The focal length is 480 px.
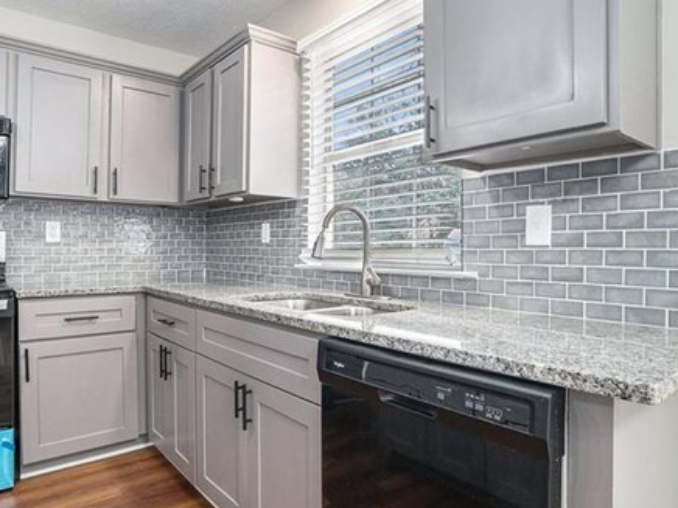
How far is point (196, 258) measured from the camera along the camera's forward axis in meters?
3.40

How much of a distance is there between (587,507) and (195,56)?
3447 mm

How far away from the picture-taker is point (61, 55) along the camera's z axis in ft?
8.43

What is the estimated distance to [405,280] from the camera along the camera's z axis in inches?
76.6

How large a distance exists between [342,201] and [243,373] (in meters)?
0.98

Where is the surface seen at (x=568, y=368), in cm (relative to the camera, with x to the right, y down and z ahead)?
(38, 19, 82)

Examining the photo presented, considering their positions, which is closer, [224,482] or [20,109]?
[224,482]

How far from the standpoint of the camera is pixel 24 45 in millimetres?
2462

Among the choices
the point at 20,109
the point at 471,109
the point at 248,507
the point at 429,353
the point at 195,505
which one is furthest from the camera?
the point at 20,109

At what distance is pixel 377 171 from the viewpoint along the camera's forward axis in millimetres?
2139

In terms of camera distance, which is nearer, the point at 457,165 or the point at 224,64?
the point at 457,165

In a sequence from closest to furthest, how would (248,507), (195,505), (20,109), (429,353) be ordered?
(429,353) → (248,507) → (195,505) → (20,109)

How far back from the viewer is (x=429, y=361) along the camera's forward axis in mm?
1053

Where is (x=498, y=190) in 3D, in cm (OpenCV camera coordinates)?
(53, -21, 162)

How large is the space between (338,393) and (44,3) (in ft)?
8.92

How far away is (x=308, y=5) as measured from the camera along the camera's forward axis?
98.8 inches

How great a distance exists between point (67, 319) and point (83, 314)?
0.07 metres

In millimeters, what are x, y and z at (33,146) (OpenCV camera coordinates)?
(-1627, -571, 2525)

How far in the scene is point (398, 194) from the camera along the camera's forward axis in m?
2.03

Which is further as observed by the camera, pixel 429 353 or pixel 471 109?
pixel 471 109

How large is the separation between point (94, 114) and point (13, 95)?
1.27 ft

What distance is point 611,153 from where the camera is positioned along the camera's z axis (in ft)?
4.33

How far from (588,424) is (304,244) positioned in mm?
1797
